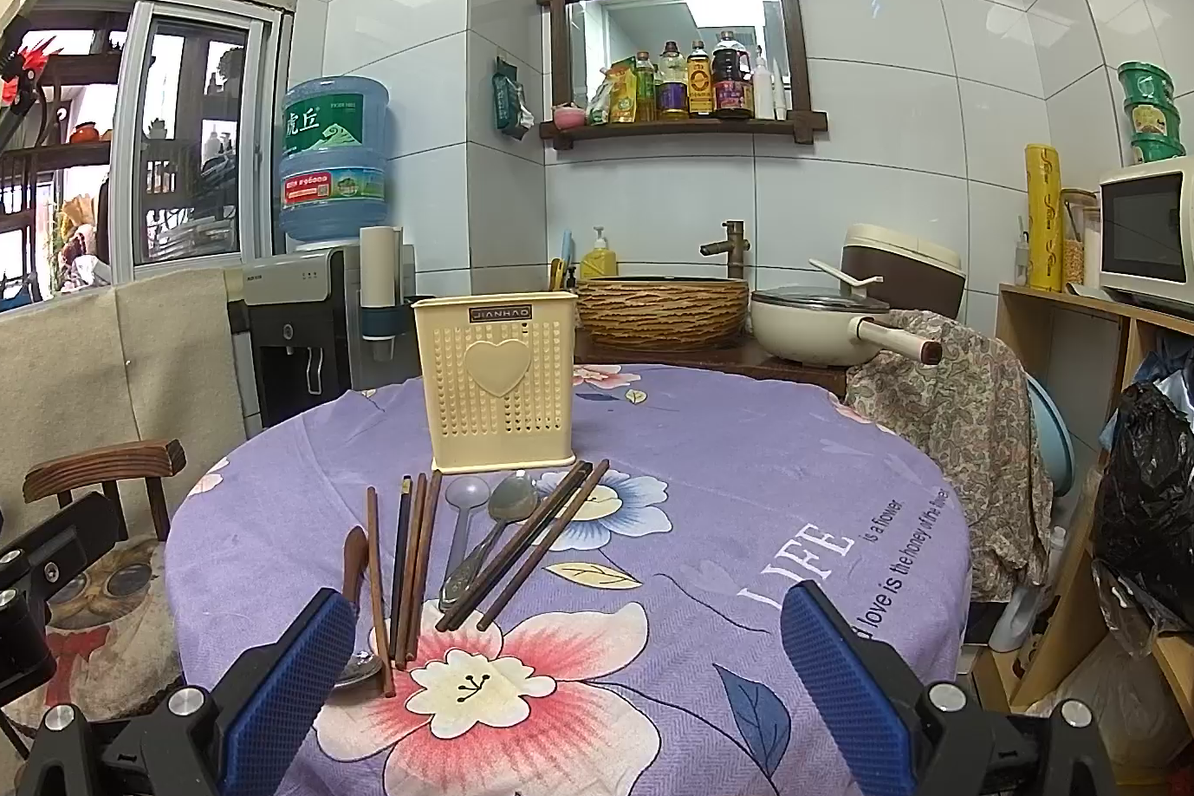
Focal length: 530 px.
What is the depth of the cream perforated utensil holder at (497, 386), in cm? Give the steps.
Physical size ≈ 13.1 cm
Edge pixels: (423, 387), (571, 377)
Size in the image = sqrt((571 - 423)^2 + (387 - 377)^2) = 148 px
Distance from the camera = focal length * physical size / size in the image = 530 * 13.1 / 148 = 46.9 cm
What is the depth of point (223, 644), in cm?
23.9
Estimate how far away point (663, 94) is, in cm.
114.2
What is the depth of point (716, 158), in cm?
123.0
